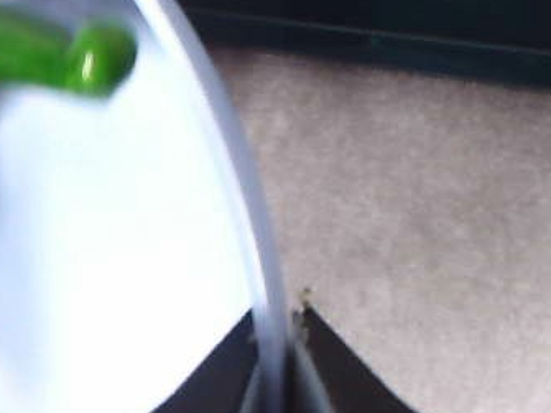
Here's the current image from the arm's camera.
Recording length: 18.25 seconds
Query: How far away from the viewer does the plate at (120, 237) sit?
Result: about 165 mm
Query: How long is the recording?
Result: The recording is 18.25 seconds long.
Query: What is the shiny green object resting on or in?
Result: It appears to be on the white dish.
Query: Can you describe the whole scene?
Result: A large white dish with a curved rim fills the left side, with a shiny green object at its upper left. To the right is a speckled grey-beige surface with a dark strip along the top. Dark gripper fingers show at the bottom, and the picture is somewhat blurry.
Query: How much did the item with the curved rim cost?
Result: The photo can't tell us what it cost.
